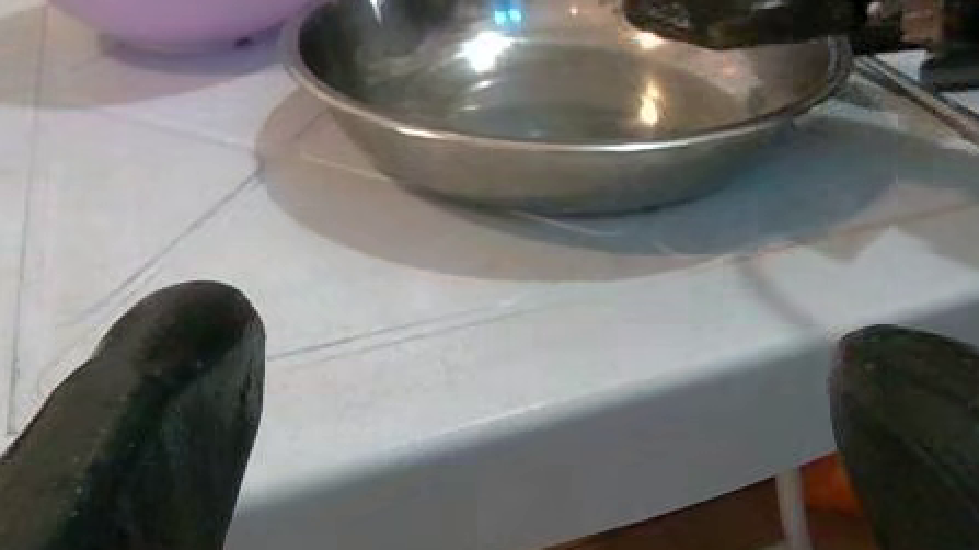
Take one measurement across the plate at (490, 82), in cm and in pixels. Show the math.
Actual size ≈ 13.4 cm
Opposite edges: (298, 82), (844, 82)
Size in pixels = 844 − 298 = 546 px
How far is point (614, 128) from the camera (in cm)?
26.4
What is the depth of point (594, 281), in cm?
20.0
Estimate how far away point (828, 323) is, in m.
0.183
